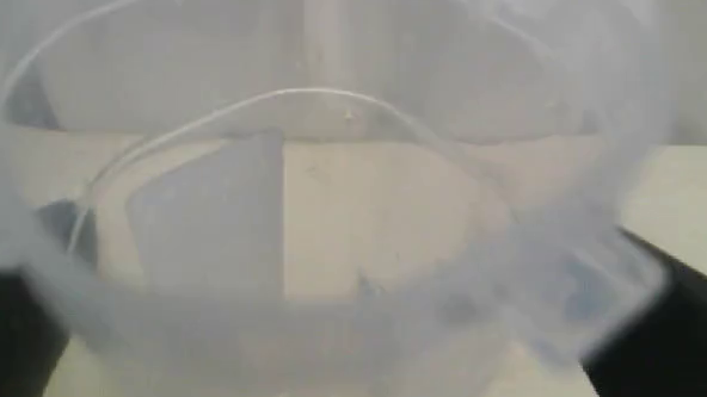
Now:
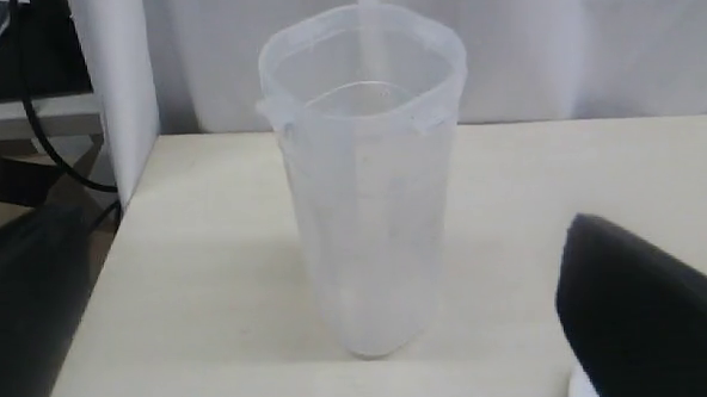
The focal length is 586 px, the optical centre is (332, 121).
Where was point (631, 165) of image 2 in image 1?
[702, 209]
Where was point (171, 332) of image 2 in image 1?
out of view
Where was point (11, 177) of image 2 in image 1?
out of view
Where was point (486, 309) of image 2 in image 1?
out of view
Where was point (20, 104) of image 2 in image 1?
out of view
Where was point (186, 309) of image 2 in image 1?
out of view
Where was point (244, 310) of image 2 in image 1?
out of view
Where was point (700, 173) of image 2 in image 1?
out of view
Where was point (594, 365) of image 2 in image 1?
on the gripper
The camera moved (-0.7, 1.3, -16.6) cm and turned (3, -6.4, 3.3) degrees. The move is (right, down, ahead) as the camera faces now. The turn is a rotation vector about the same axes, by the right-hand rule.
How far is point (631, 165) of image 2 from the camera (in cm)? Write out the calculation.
Same point in image 1: (702, 209)
Lens distortion: small
Corrected for the turn = (702, 209) rotated by (-3, 6.4, -3.3) degrees = (811, 224)
Disparity in x = 811 - 631 = 180 px
Pixels from centre = 811 - 332 = 479 px
Depth = (focal length × move right - pixels from centre × move ahead) / disparity = (586 × (-0.7) - 479 × (-16.6)) / 180 = (-410.2 - (-7951.4)) / 180 = 7541.2 / 180 = 41.9 cm
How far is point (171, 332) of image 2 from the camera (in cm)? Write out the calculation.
Same point in image 1: out of view, so can't triangulate
Estimated depth ≈ 34.2 cm
